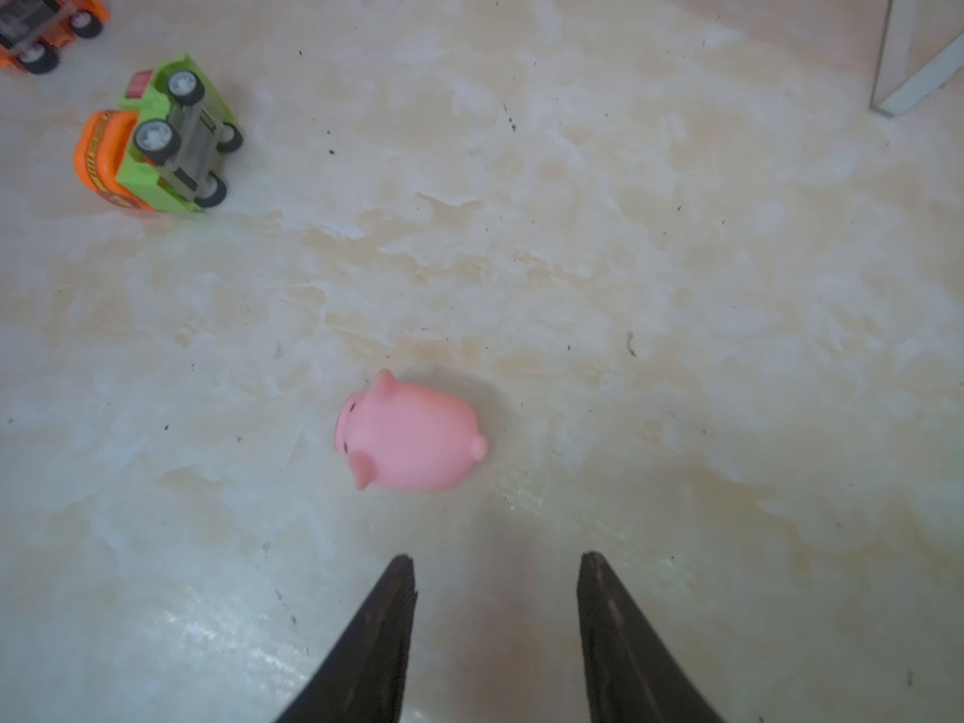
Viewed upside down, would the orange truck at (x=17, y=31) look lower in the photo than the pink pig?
Yes
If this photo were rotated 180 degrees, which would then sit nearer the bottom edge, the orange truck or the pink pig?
The orange truck
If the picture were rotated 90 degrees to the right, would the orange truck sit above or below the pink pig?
Above
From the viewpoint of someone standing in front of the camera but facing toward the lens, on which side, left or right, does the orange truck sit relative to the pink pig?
Right
